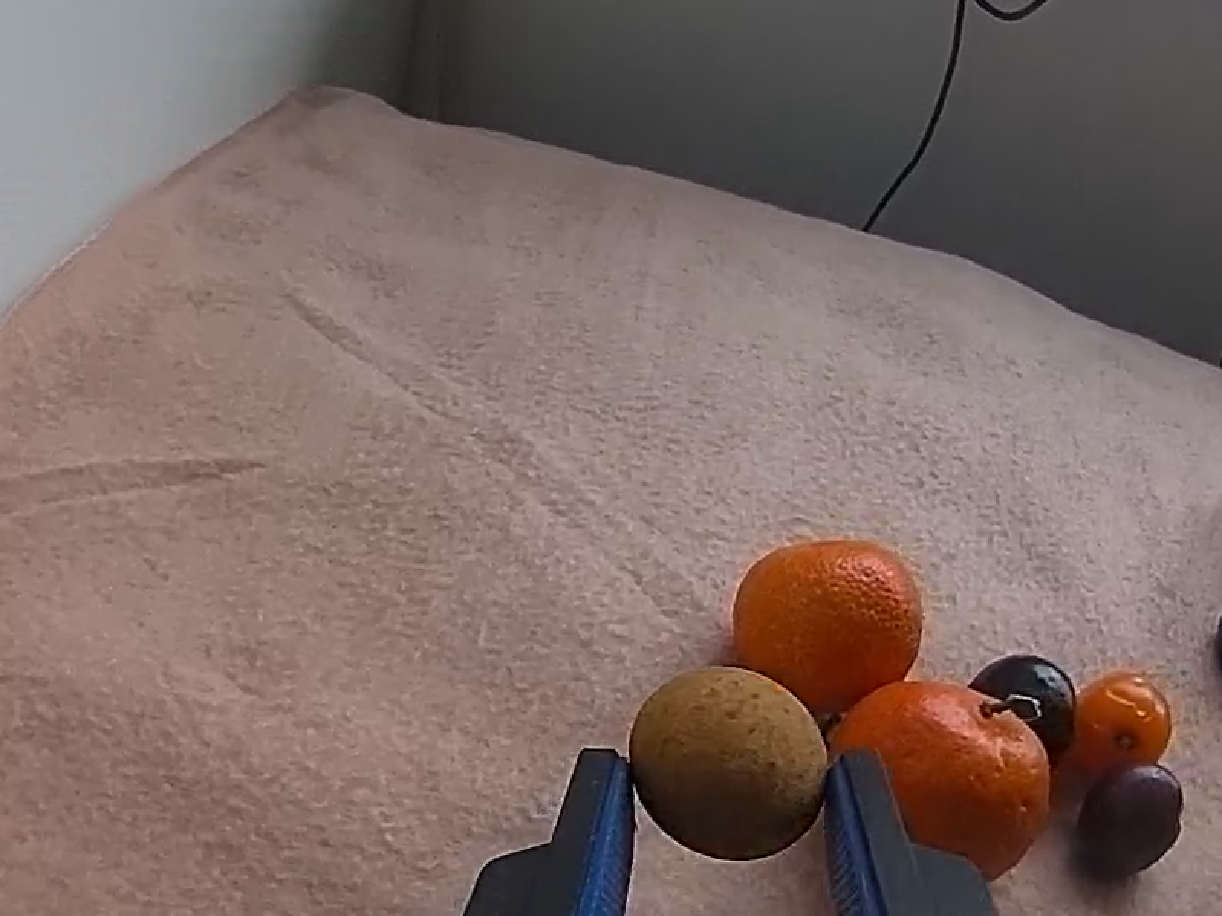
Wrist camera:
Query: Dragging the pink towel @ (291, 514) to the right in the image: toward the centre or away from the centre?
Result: toward the centre
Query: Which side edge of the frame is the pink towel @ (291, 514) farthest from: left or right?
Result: right
